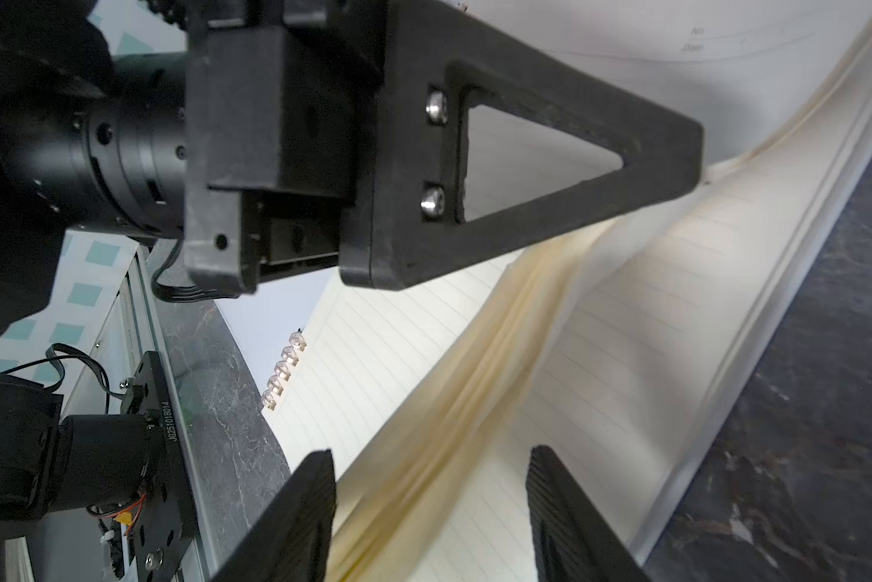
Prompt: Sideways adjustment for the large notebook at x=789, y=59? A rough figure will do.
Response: 11 cm to the right

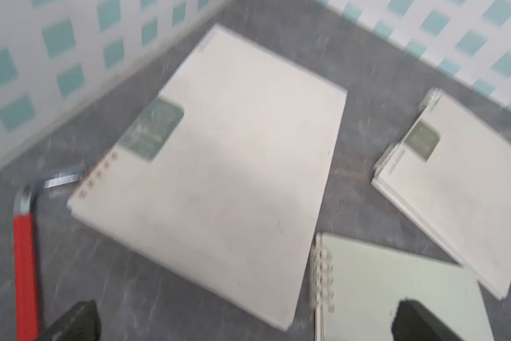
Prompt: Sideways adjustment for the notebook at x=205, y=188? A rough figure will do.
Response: 3 cm to the left

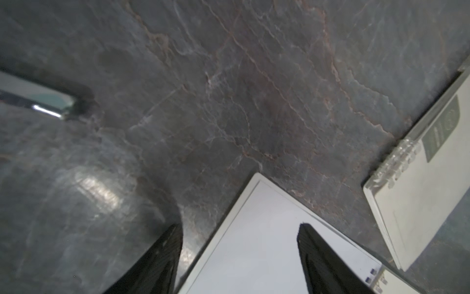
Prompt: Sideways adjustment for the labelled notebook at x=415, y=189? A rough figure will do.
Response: 17 cm to the right

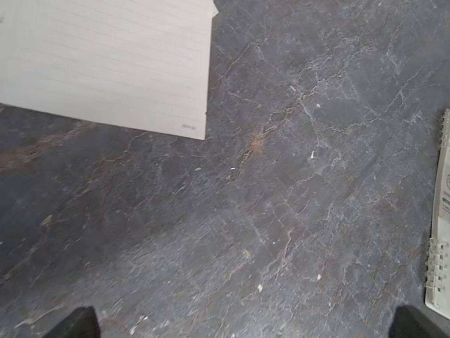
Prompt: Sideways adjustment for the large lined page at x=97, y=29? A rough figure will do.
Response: 10 cm to the left

